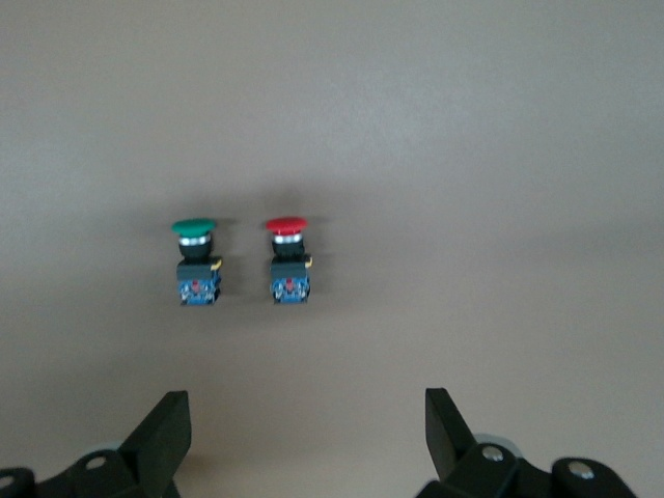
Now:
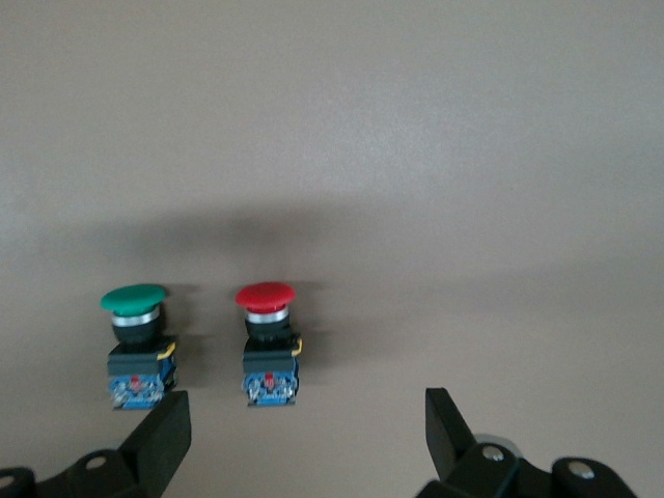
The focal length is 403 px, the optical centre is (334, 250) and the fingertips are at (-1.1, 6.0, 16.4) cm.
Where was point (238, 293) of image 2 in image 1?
[266, 223]
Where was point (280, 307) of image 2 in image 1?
[297, 231]
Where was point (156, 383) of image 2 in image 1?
[209, 286]
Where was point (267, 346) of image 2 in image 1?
[287, 259]
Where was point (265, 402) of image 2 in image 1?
[286, 300]
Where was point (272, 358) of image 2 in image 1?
[291, 268]
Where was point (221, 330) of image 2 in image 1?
[253, 251]
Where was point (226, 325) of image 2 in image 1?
[257, 248]
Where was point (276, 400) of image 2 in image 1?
[294, 299]
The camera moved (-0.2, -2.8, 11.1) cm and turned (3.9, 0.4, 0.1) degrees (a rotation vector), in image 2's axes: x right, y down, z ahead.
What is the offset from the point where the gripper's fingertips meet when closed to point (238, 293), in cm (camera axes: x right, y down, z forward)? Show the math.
Match in image 1: (266, 223)
Lens distortion: small
Without the rotation = (266, 223) rotated by (-3.9, -0.4, -0.1) degrees = (263, 251)
Parallax in y = 251 − 293 = -42 px
Pixels from centre = 251 − 250 = 1 px
Depth = (focal length × move down − pixels from centre × move ahead) ÷ parallax = (403 × (-2.8) − 1 × 11.1) ÷ (-42) = (-1128.4 − 11.1) ÷ (-42) = -1139.5 ÷ (-42) = 27.1 cm
Right of the camera = (x − centre x) × depth ÷ focal length = (238 − 334) × 27.1 ÷ 403 = -6.5 cm
Down from the camera = (y − centre y) × depth ÷ focal length = (293 − 250) × 27.1 ÷ 403 = 2.9 cm
From the fingertips = (right, down, depth) − fingertips = (-6.5, 2.9, 27.1) − (-1.1, 6.0, 16.4) = (-5.4, -3.1, 10.7) cm
Would closing now pinch that exact spot? no
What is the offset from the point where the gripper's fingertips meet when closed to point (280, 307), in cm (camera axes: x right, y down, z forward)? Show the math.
Match in image 1: (297, 231)
Lens distortion: small
Without the rotation = (297, 231) rotated by (-3.9, -0.4, -0.1) degrees = (294, 259)
Parallax in y = 259 − 307 = -48 px
Pixels from centre = 259 − 250 = 9 px
Depth = (focal length × move down − pixels from centre × move ahead) ÷ parallax = (403 × (-2.8) − 9 × 11.1) ÷ (-48) = (-1128.4 − 99.9) ÷ (-48) = -1228.3 ÷ (-48) = 25.6 cm
Right of the camera = (x − centre x) × depth ÷ focal length = (280 − 334) × 25.6 ÷ 403 = -3.4 cm
Down from the camera = (y − centre y) × depth ÷ focal length = (307 − 250) × 25.6 ÷ 403 = 3.6 cm
From the fingertips = (right, down, depth) − fingertips = (-3.4, 3.6, 25.6) − (-1.1, 6.0, 16.4) = (-2.3, -2.4, 9.2) cm
Would closing now pinch that exact spot? no
